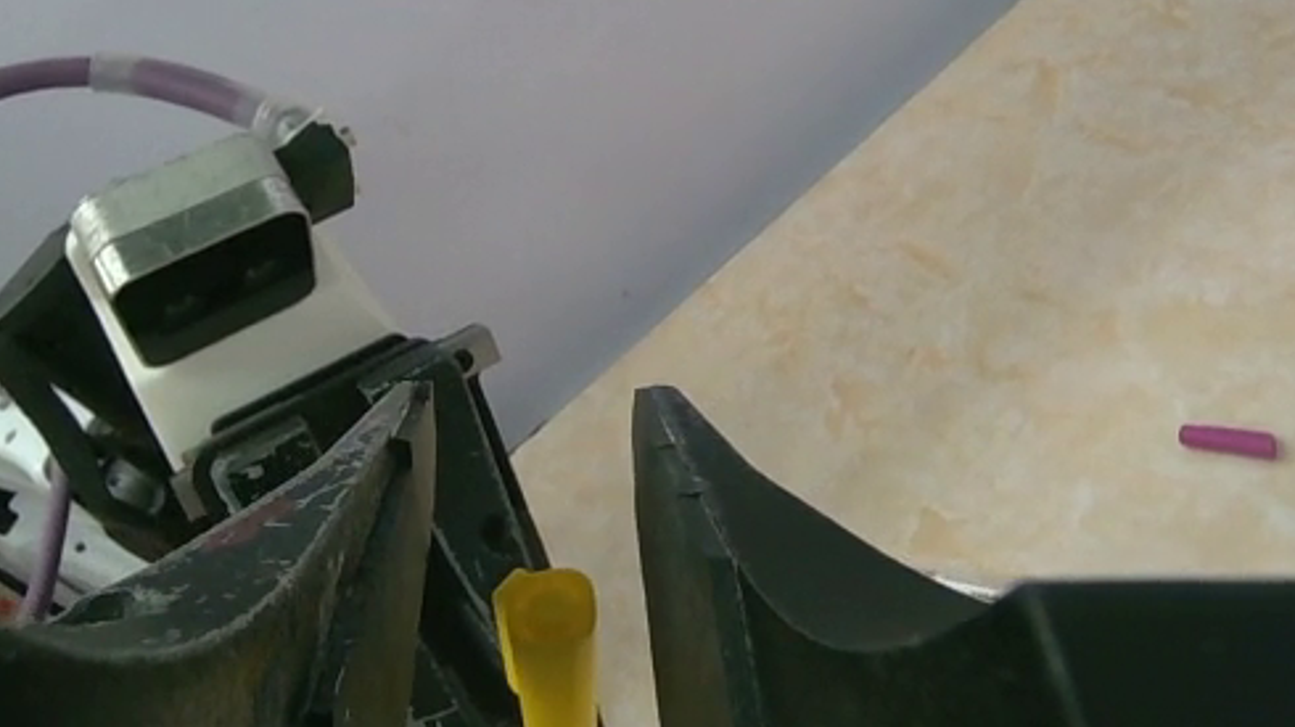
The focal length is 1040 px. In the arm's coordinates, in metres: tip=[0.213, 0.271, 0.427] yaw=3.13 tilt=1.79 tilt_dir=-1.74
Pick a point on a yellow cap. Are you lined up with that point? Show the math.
Yellow cap: pixel (545, 609)
Where the gripper would land if lowered straight down: below the picture
Gap right in the picture ≈ -0.007 m
Gap up in the picture ≈ -0.027 m, ignoring height (the point only appears above the landing spot because of the viewpoint)
Picture right, in the arm's axes = (cos(yaw), sin(yaw)) = (cos(3.13), sin(3.13)) = (-1.000, 0.012)
Picture up, in the arm's axes = (-sin(yaw), cos(yaw)) = (-0.012, -1.000)
Move = gap right · picture right + gap up · picture up = -0.007 · (-1.000, 0.012) + (-0.027) · (-0.012, -1.000) = (0.007, 0.027) m
New position = tip + move = (0.213, 0.271) + (0.007, 0.027) = (0.220, 0.298) m
Length of the move = √(0.007² + 0.027²) = 0.028 m
Lined up (within 0.02 m)? 0.028 ≥ 0.02, so no
